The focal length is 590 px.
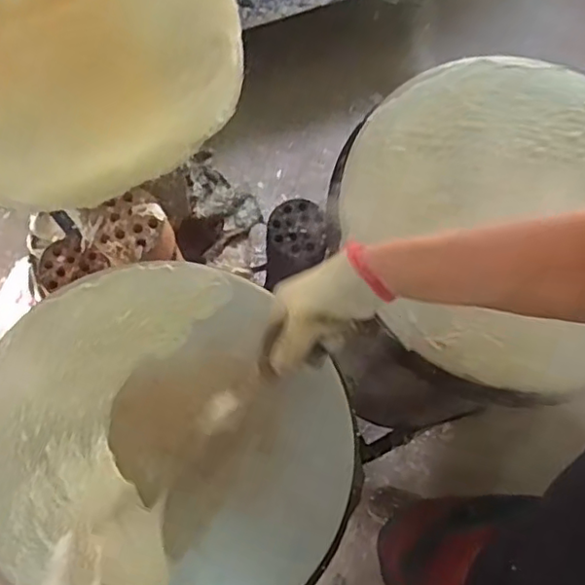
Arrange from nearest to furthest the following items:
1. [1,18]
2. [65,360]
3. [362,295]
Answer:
[362,295] < [65,360] < [1,18]

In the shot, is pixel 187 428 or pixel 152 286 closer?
pixel 187 428

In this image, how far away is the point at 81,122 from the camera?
25.66 inches

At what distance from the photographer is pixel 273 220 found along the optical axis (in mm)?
947

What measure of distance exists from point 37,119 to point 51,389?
0.284 metres

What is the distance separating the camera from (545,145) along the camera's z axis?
2.442 ft

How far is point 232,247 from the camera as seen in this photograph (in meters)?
1.058

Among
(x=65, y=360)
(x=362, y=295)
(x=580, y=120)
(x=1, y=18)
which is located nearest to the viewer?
(x=362, y=295)

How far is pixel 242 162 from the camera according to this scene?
159.2cm

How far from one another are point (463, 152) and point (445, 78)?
10.0cm

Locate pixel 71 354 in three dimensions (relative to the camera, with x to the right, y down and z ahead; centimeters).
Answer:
(-22.7, 6.6, 59.4)

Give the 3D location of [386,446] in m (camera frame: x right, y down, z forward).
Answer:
(0.177, 0.296, 1.104)

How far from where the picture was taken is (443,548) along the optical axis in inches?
23.21

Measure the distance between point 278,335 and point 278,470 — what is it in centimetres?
13.4

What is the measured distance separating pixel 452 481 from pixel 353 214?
0.942 m

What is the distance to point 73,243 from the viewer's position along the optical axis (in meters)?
0.886

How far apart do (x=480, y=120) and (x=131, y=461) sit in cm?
55.2

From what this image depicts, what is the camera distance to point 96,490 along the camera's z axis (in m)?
0.541

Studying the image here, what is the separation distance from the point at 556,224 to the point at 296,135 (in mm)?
1265

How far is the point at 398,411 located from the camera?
1065 mm

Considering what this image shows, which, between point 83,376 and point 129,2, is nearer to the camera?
point 83,376

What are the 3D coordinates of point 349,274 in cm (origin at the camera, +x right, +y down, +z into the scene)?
(4.8, -1.2, 52.6)

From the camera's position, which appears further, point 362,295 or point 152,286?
point 152,286
